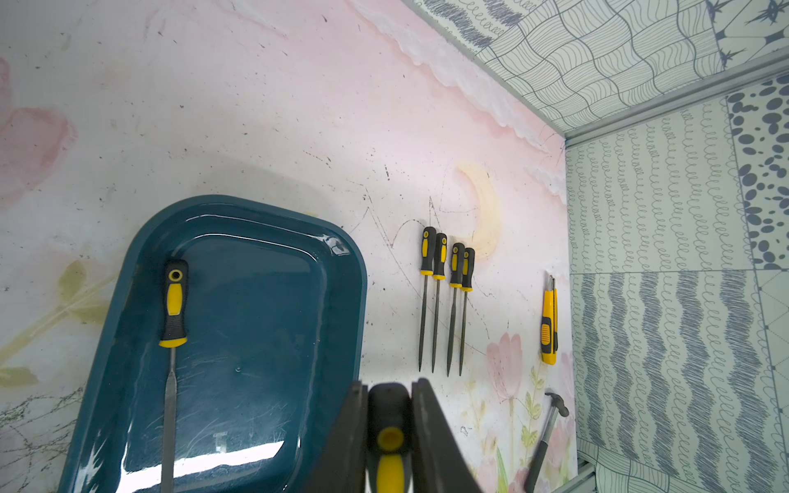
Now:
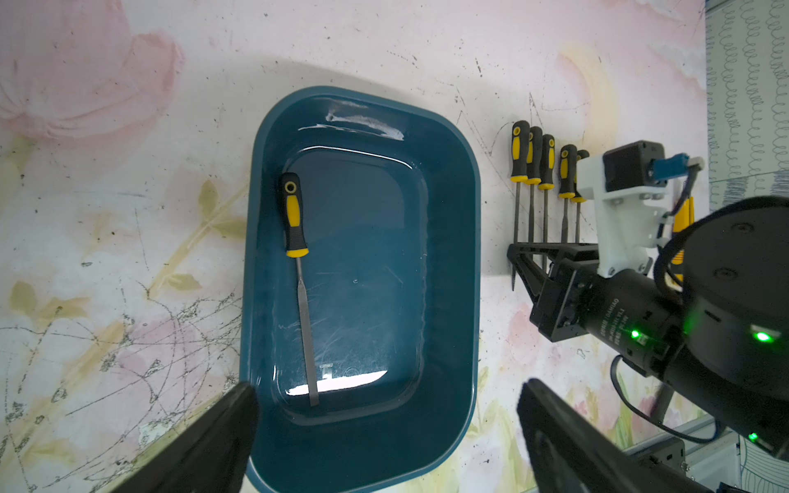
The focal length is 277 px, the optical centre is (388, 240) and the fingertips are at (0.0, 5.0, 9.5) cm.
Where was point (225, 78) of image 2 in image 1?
[123, 159]
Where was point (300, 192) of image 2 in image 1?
[187, 279]
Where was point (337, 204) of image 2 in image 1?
[231, 290]
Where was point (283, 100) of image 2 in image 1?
[177, 203]
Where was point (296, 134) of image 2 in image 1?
[196, 222]
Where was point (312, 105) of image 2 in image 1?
[209, 208]
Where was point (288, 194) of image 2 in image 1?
[172, 282]
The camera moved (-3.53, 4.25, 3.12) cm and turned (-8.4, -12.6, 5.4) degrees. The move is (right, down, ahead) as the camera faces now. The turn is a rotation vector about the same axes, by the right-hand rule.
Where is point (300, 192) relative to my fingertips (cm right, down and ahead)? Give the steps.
In image 1: (187, 279)
Lens distortion: small, but non-square pixels can throw off triangulation
Depth ≈ 21.8 cm
Right of the camera ≈ -6.9 cm
Down from the camera ≈ -3.5 cm
From the fingertips = (right, down, depth) - fingertips = (-6.9, -3.5, 21.8) - (0.0, 5.0, 9.5) = (-6.9, -8.5, 12.3) cm
Would the fingertips close on that exact spot? no
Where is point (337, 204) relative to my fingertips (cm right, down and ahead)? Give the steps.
In image 1: (231, 290)
Lens distortion: small, but non-square pixels can throw off triangulation
Depth ≈ 24.2 cm
Right of the camera ≈ -4.5 cm
Down from the camera ≈ -2.9 cm
From the fingertips = (right, down, depth) - fingertips = (-4.5, -2.9, 24.2) - (0.0, 5.0, 9.5) = (-4.5, -7.9, 14.7) cm
Would the fingertips close on that exact spot? no
